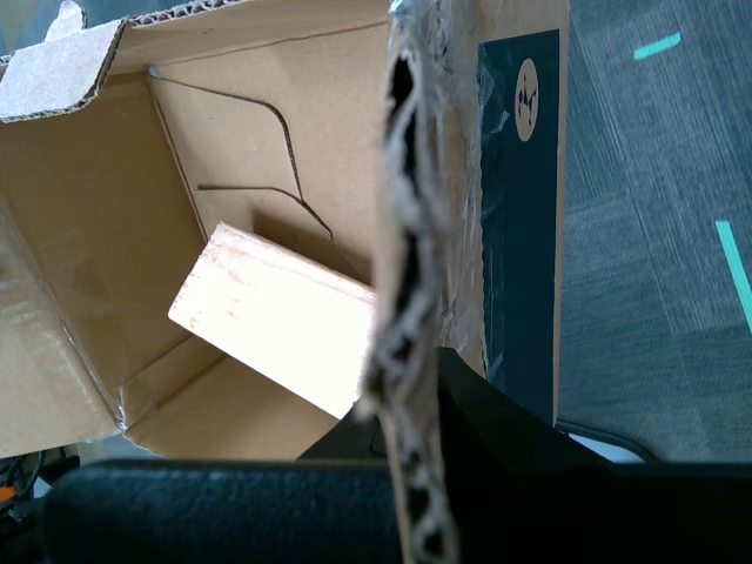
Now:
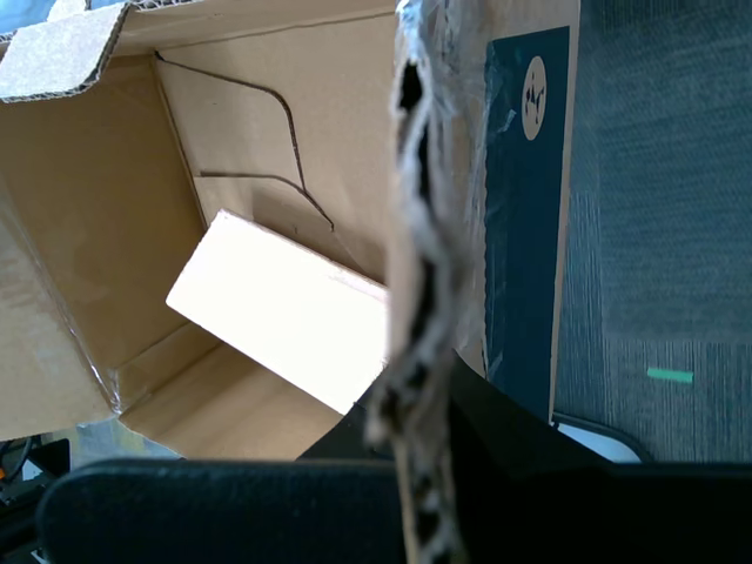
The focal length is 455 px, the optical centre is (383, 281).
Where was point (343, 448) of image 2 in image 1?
on the gripper
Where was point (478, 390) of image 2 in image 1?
on the gripper
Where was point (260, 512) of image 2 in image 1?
on the gripper
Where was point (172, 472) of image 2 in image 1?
on the gripper
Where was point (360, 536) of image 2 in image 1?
on the gripper
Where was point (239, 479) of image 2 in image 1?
on the gripper
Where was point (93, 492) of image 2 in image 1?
on the gripper
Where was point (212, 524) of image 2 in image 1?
on the gripper
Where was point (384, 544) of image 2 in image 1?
on the gripper
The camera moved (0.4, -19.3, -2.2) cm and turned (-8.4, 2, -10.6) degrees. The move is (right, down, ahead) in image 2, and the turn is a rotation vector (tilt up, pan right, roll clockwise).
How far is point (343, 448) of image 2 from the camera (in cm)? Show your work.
Same point in image 1: it moves with the camera, so can't triangulate
Estimated depth ≈ 6.0 cm
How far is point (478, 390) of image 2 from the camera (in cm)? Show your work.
Same point in image 1: it moves with the camera, so can't triangulate
Estimated depth ≈ 8.0 cm
